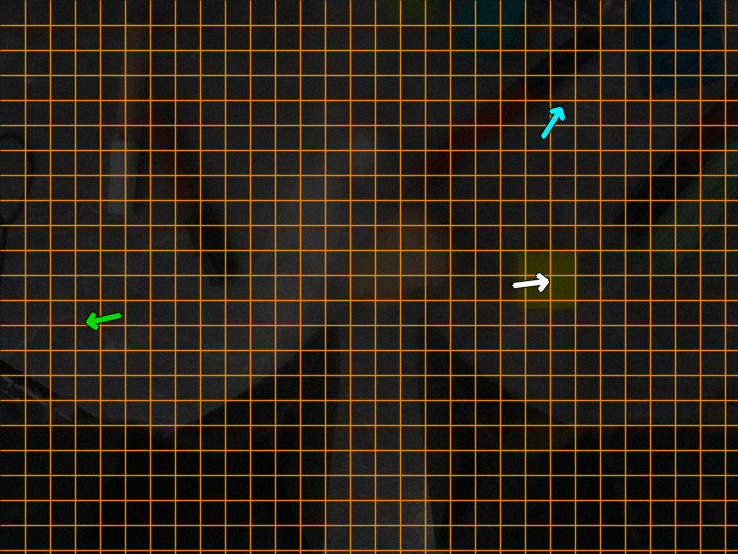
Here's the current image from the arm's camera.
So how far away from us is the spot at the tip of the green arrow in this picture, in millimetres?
293
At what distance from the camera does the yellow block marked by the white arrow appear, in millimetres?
214
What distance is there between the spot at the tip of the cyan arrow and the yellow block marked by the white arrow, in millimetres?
85
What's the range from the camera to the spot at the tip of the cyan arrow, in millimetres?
233
